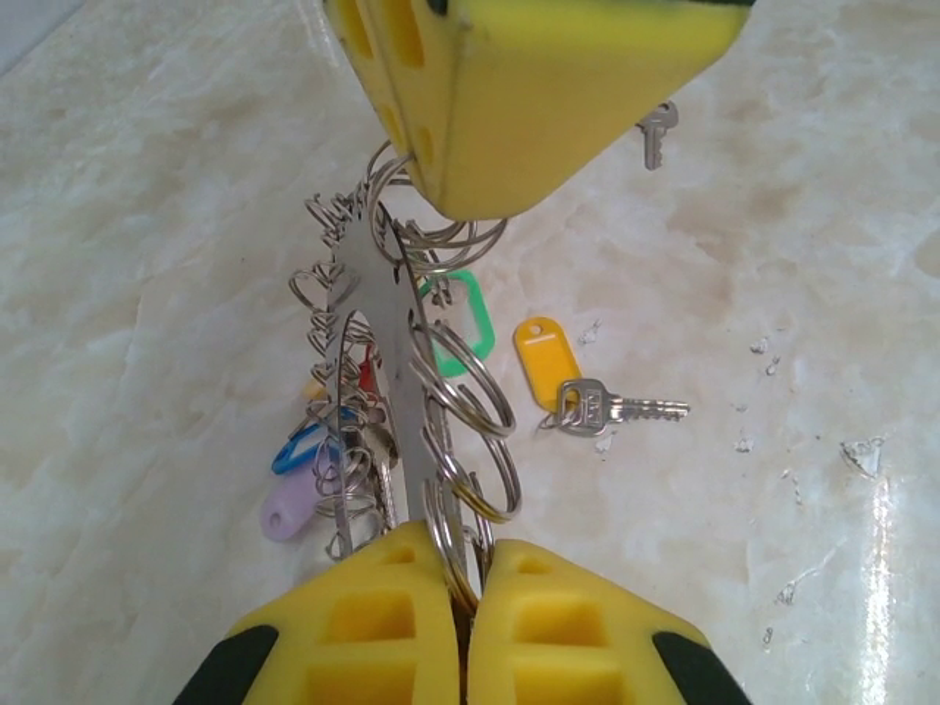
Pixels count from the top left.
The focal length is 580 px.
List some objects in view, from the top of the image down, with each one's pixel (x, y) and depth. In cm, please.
green key tag: [467, 313]; 27.4 cm
yellow key tag: [545, 354]; 25.7 cm
yellow key tag: [313, 391]; 26.6 cm
silver key: [586, 407]; 24.1 cm
silver key ring: [434, 435]; 9.3 cm
silver key: [382, 447]; 23.5 cm
purple key tag: [291, 503]; 23.5 cm

